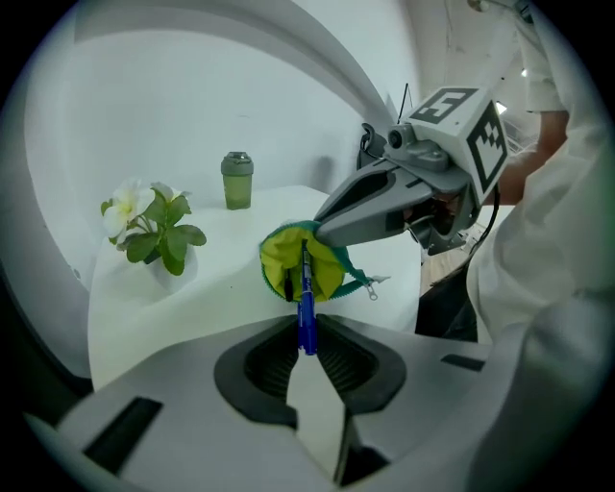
1. The dark pen @ (287, 282) is how far from the blue pen @ (305, 309)?
Close to 4.4cm.
2. How far is the blue pen @ (305, 309) from where the picture was taken?
About 11.3cm.
3. Is the surface at (200, 314) nearer than 6.2cm to the camera or not? Yes or no?
No
4. Is the dark pen @ (287, 282) more than 30cm from where the picture was taken? Yes or no?
No
5. Does the camera see the pencil pouch @ (325, 272) at a greater distance than the surface at (385, 276)? Yes or no?
No
6. i need the depth for the surface at (291, 289)
Approximately 14.8cm.
7. Give the depth of the surface at (238, 205) relative to the camera.
It's about 37.5cm away.
